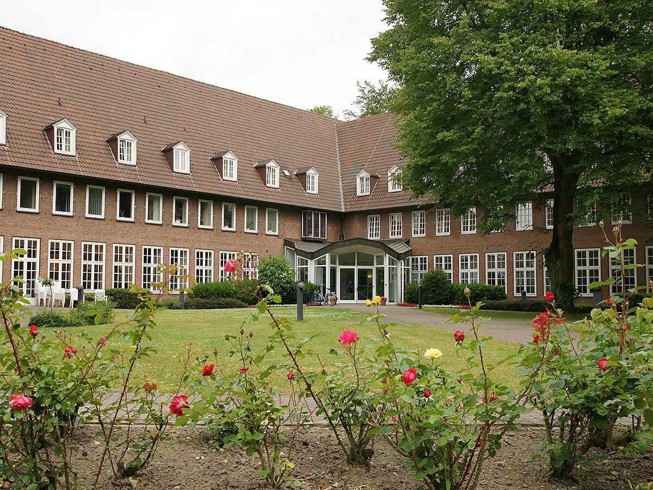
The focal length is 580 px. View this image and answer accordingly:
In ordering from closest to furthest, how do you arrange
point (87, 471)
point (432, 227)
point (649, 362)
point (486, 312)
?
point (649, 362), point (87, 471), point (486, 312), point (432, 227)

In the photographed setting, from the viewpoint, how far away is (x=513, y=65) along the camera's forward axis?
19.9m

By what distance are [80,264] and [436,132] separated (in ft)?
57.8

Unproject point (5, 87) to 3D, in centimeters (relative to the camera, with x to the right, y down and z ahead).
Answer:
(-1497, -732, 2723)

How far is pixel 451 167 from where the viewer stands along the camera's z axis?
22000 mm

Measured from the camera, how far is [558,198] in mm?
23875

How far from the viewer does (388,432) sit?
360cm

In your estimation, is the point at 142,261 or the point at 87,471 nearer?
the point at 87,471

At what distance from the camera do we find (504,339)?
14.5 meters

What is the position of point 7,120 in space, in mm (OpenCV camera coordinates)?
(-14318, -5612, 26234)

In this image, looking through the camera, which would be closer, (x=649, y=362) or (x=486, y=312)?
(x=649, y=362)

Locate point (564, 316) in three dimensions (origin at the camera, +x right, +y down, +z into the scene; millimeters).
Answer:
(9047, 2725, 22234)

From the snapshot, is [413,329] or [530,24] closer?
[413,329]

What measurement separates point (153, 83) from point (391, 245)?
17435mm

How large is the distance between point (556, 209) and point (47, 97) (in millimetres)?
24171

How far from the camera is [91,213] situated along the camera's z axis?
28562mm

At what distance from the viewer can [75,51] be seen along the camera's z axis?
3166 cm

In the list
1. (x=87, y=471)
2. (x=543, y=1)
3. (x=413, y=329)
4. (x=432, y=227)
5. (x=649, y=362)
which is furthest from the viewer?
(x=432, y=227)

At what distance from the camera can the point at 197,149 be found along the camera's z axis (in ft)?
111

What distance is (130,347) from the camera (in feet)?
13.3

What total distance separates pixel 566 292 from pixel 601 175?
5.12 m

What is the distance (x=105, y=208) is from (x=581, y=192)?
21.6m

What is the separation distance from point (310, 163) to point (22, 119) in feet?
60.4
